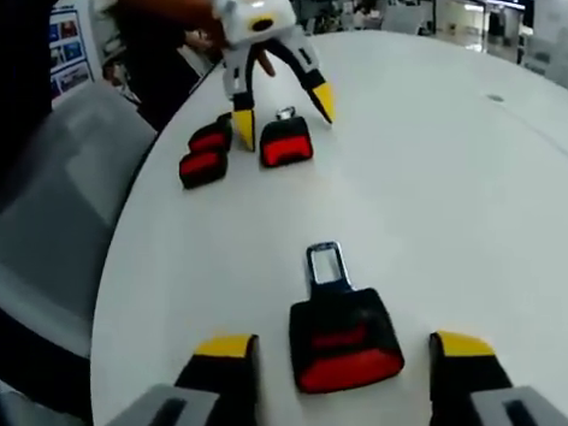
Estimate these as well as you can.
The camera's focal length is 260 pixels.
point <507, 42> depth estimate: 264.8 cm
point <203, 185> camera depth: 26.6 cm
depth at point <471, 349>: 6.7 cm
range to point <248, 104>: 26.6 cm
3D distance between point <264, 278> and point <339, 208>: 8.0 cm
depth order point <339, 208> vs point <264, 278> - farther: Point <339, 208>
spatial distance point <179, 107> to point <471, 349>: 70.3 cm
